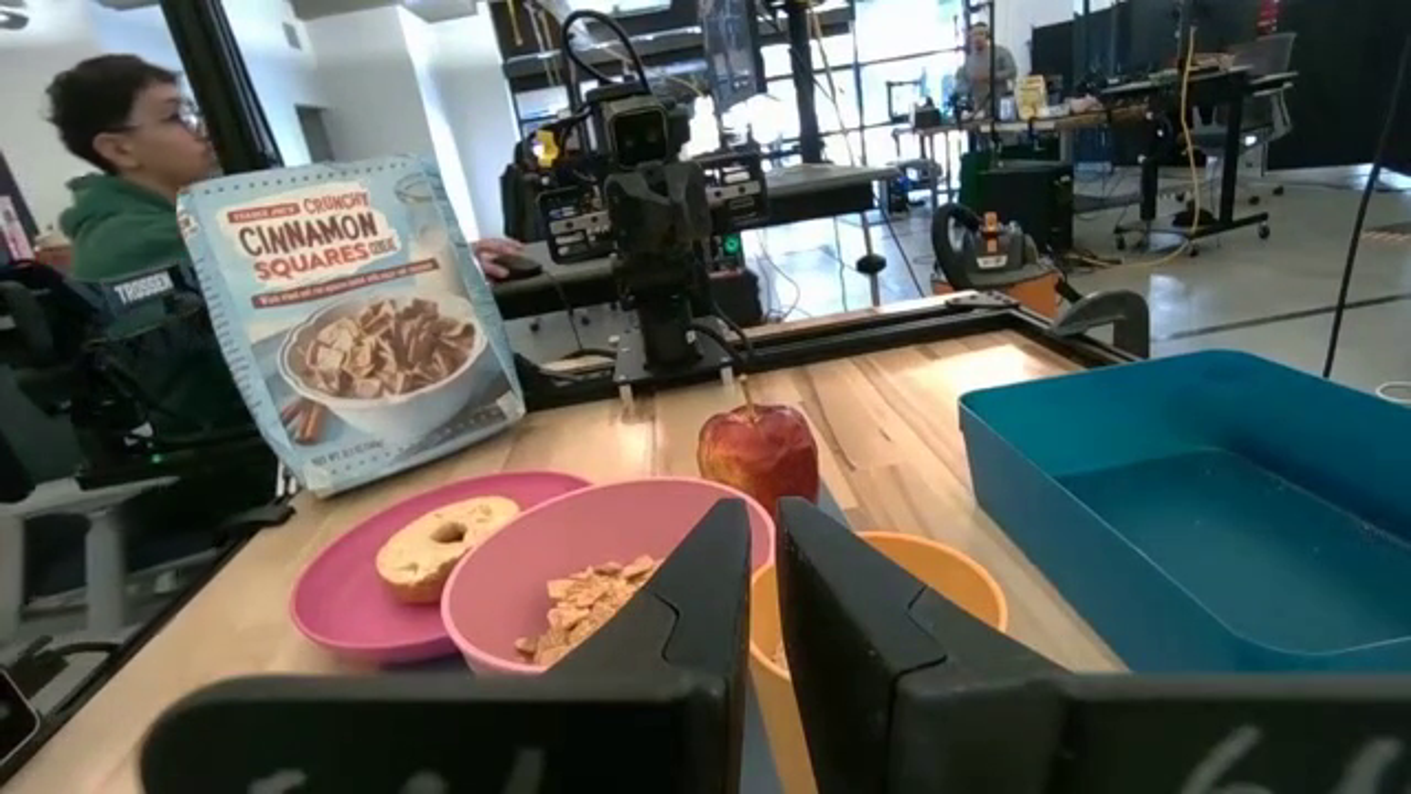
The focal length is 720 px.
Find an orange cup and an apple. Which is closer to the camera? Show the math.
Orange cup: at (953, 574), depth ≈ 22.6 cm
Apple: at (757, 448), depth ≈ 39.7 cm
Compare the depths: 22.6 < 39.7
Answer: orange cup
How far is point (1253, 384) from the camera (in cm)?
42.7
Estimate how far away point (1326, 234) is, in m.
3.994
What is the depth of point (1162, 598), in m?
0.271
